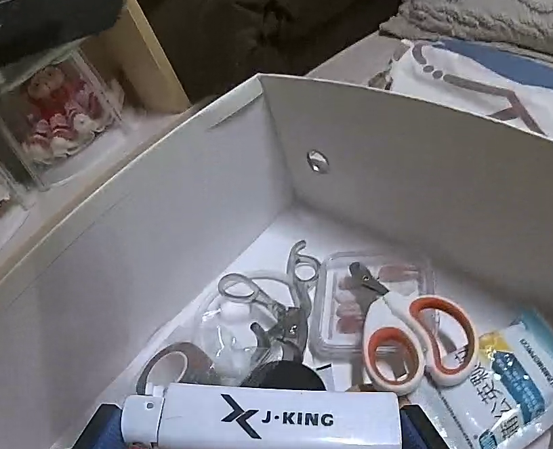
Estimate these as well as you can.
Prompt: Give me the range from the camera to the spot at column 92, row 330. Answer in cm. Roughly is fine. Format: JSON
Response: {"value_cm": 21}

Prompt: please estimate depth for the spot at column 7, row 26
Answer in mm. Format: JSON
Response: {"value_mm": 65}

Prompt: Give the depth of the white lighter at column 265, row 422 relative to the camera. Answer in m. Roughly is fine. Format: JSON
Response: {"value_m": 0.09}

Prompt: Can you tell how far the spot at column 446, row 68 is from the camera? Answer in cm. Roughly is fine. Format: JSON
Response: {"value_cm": 38}

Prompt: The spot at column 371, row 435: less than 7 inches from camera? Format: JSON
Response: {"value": true}

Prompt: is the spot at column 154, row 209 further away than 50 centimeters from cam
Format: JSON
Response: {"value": false}

